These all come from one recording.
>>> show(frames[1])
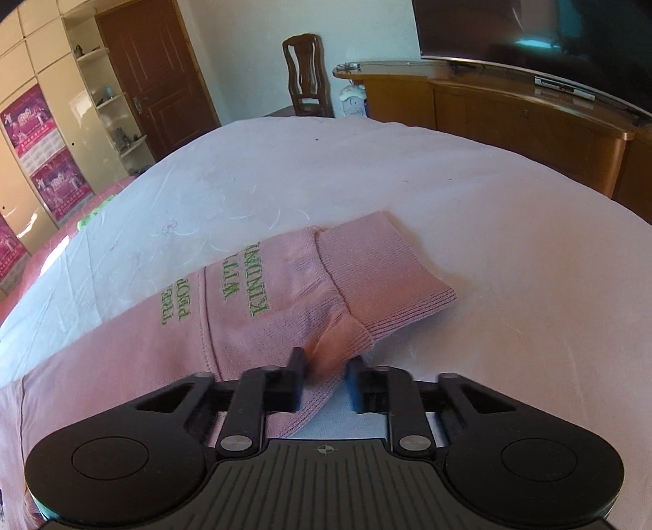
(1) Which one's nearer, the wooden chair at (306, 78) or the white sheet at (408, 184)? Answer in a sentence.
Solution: That's the white sheet.
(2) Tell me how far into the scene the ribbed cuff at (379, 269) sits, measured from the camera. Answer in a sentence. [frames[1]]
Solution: The ribbed cuff at (379, 269) sits about 198 mm away.
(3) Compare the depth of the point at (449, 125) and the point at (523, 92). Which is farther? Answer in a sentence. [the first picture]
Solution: The point at (449, 125) is the farther one.
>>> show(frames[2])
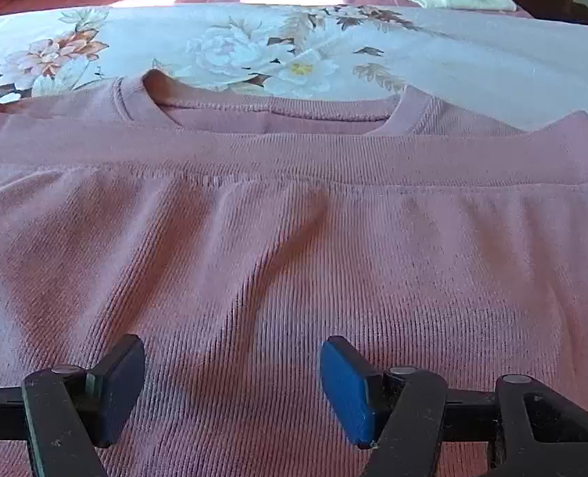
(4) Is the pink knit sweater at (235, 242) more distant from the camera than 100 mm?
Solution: Yes.
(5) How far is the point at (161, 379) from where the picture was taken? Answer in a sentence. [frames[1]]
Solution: It's 186 mm away.
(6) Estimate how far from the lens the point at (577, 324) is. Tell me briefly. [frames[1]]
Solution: Roughly 139 mm from the viewpoint.
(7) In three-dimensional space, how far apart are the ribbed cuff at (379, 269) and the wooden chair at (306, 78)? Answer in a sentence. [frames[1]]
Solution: I'd say 2231 mm.
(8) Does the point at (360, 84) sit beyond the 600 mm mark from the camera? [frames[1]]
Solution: Yes.
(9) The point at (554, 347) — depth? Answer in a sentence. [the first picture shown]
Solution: It's about 136 mm away.
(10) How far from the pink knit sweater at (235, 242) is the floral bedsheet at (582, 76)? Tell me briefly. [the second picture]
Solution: Looks like 345 mm.
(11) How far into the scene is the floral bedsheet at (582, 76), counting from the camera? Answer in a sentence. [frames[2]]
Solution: I'd estimate 378 mm.
